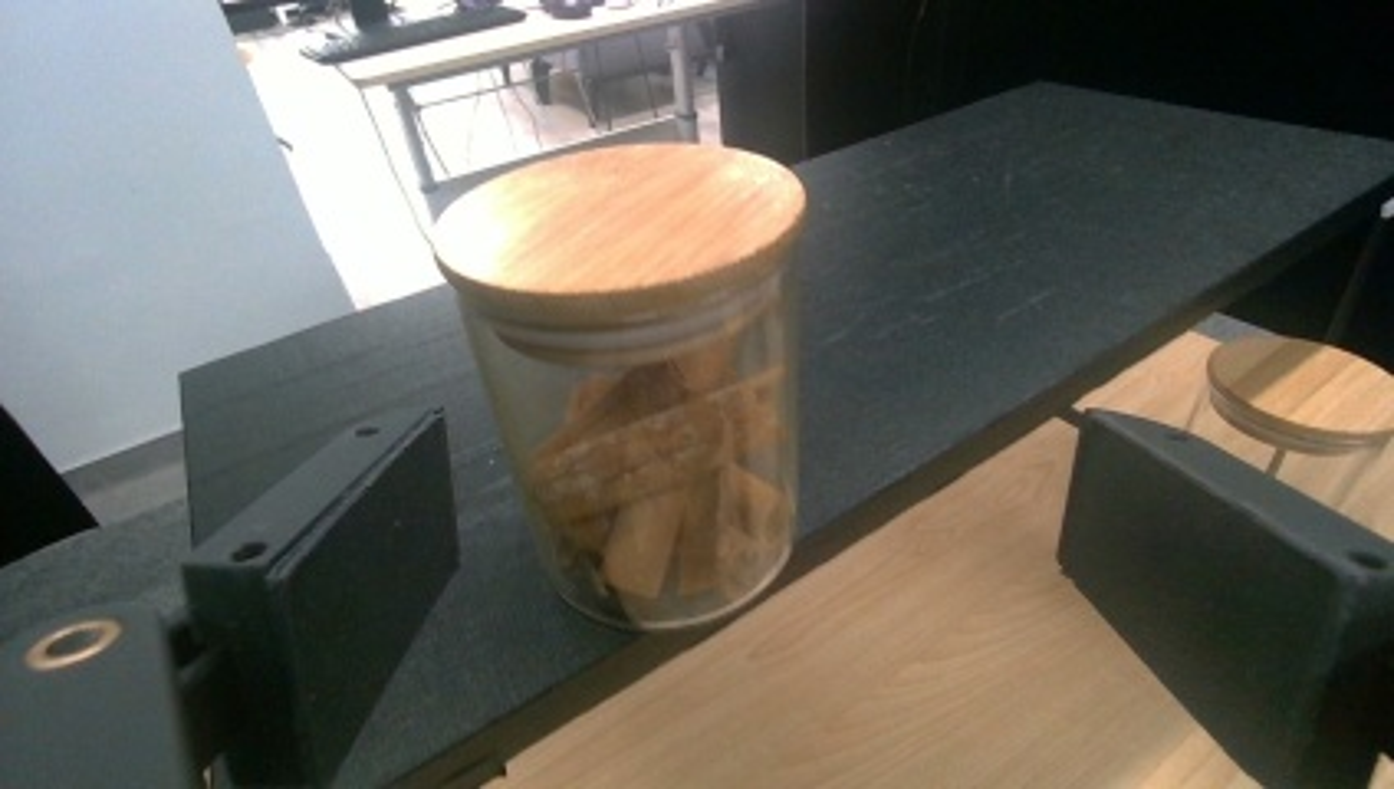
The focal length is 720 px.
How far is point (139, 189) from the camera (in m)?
1.286
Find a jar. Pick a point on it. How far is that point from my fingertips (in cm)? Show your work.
Where the fingertips would meet: at (757, 442), depth ≈ 11.4 cm
Jar: at (632, 386), depth ≈ 11.6 cm
Ahead = object depth - fingertip depth = 11.6 - 11.4 = 0.2 cm
Right of the fingertips ≈ -2.0 cm
Down from the fingertips ≈ -0.9 cm
Distance = sqrt(ahead^2 + right^2 + down^2) = sqrt(0.2^2 + (-2.0)^2 + (-0.9)^2) = 2.2 cm
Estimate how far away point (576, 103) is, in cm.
314.3
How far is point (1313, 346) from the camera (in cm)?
31.1
